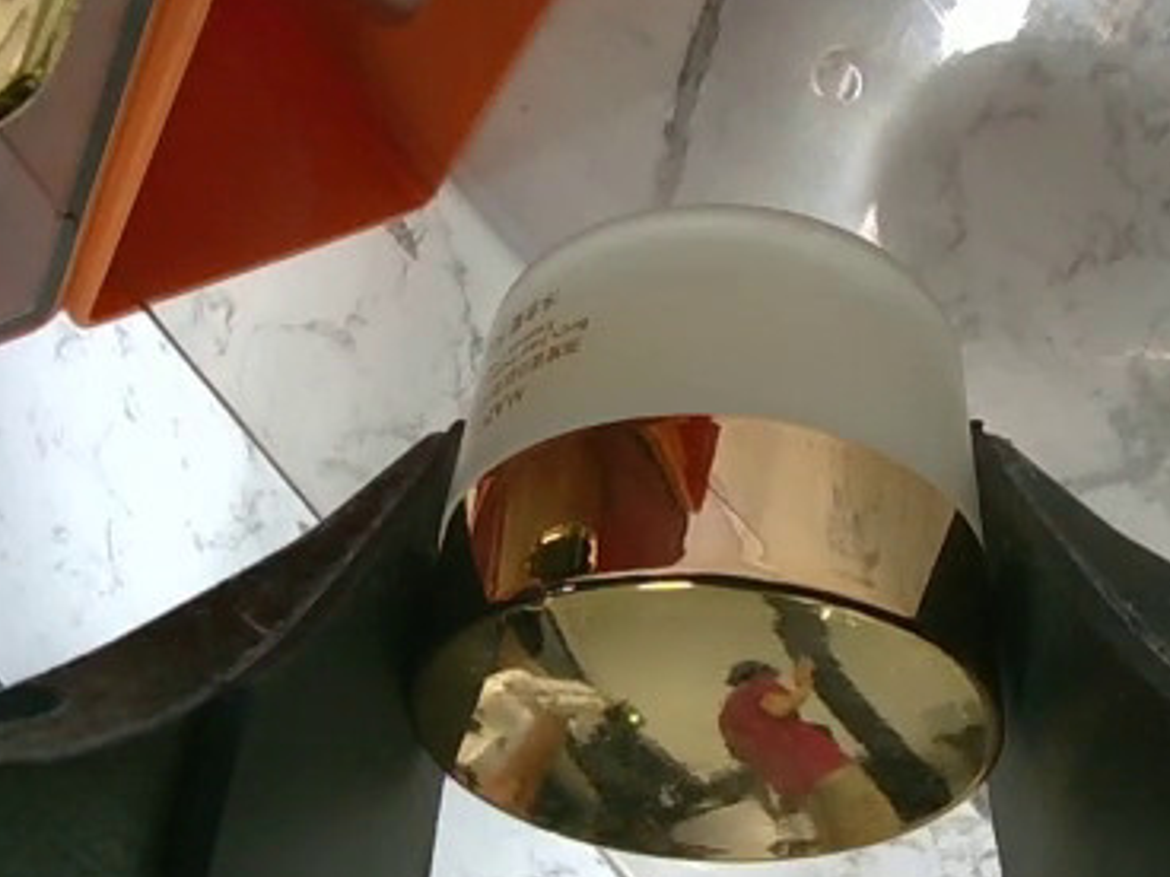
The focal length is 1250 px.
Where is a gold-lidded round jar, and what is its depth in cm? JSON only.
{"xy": [713, 621], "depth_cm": 10.0}
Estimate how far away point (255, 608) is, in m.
0.09
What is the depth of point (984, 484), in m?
0.13
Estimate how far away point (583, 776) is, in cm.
11.5
